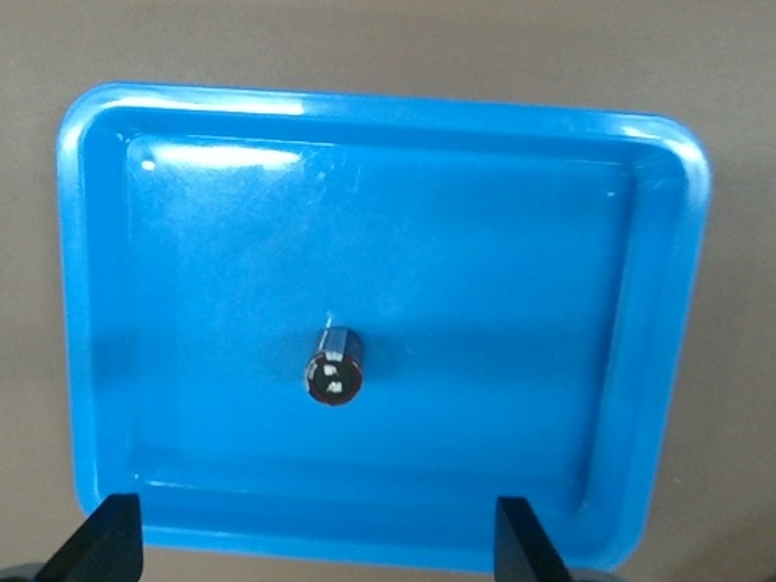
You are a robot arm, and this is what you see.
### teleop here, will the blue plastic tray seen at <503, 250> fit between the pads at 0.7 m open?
Yes.

